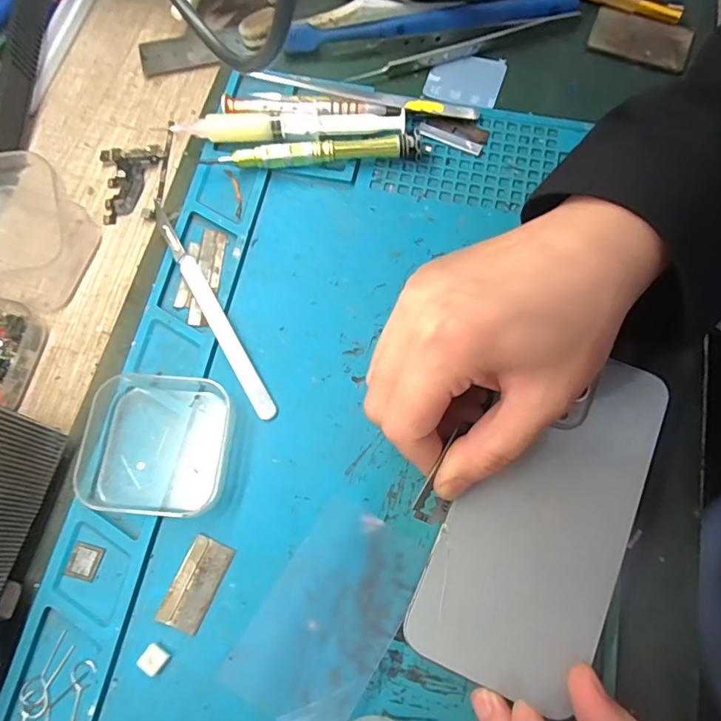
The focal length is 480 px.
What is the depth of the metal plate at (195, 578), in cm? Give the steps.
Edges: (217, 541), (174, 628)
Actual span ≈ 4.3 cm
Apparent span = √((217 − 174)² + (628 − 541)²) = 97 px
Distance from the camera = focal length × actual span ÷ apparent span = 480 × 4.3 ÷ 97 = 21.3 cm
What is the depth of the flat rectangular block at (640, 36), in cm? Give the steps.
Edges: (590, 30), (689, 53)
Actual span ≈ 6.5 cm
Apparent span = √((689 − 590)² + (53 − 30)²) = 102 px
Distance from the camera = focal length × actual span ÷ apparent span = 480 × 6.5 ÷ 102 = 30.6 cm
